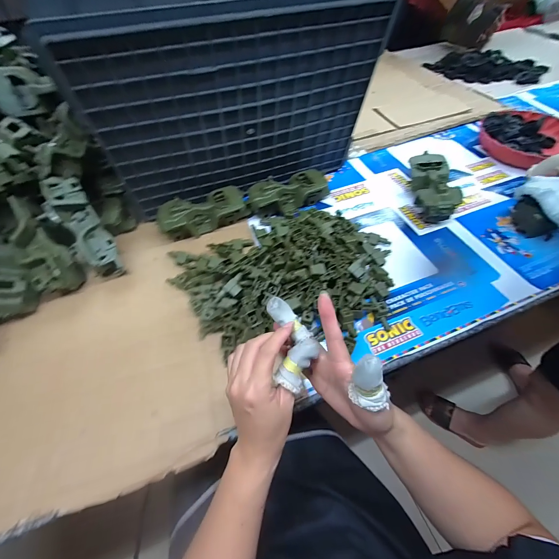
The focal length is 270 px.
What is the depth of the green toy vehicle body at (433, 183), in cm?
58.6
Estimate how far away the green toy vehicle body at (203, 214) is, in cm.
56.8
